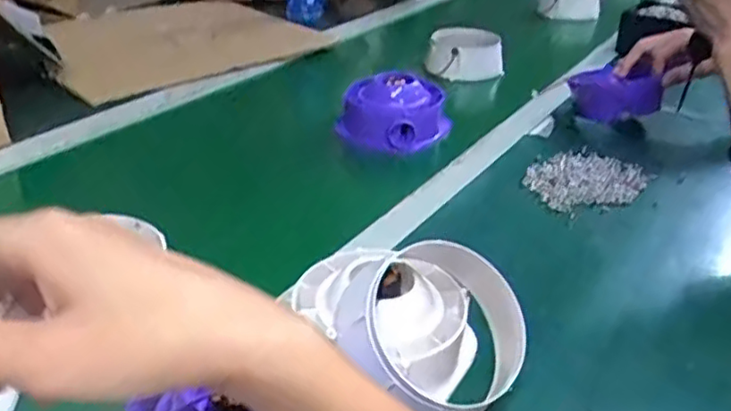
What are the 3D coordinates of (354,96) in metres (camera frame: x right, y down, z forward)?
(-0.014, -0.140, 0.870)

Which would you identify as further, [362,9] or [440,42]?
[362,9]

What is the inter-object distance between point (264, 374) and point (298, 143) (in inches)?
43.56

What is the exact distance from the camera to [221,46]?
1134 millimetres

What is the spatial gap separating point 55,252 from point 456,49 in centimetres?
87.0

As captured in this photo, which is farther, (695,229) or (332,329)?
(695,229)

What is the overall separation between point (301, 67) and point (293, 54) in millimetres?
97

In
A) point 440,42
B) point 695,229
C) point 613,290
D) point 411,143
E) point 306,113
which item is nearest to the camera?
point 613,290

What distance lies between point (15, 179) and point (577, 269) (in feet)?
2.121

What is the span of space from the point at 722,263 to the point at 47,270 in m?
0.623

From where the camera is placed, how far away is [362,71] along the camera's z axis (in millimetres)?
1376

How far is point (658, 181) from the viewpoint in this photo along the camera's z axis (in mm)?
774

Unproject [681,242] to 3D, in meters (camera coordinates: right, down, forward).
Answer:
(0.315, 0.037, 0.676)

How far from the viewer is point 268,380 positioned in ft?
0.773

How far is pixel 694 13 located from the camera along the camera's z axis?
0.660 m

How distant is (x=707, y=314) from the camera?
59.8 centimetres

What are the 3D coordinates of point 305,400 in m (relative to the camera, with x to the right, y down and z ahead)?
(-0.021, 0.069, 0.239)

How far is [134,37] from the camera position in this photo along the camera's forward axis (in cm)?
116.0

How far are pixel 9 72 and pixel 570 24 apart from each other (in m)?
1.010

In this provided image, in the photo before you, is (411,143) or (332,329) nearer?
(332,329)

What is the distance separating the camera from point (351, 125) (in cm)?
88.4

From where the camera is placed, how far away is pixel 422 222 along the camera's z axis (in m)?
0.673

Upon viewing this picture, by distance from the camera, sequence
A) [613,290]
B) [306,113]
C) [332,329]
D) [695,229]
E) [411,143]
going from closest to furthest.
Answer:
[332,329]
[613,290]
[695,229]
[411,143]
[306,113]
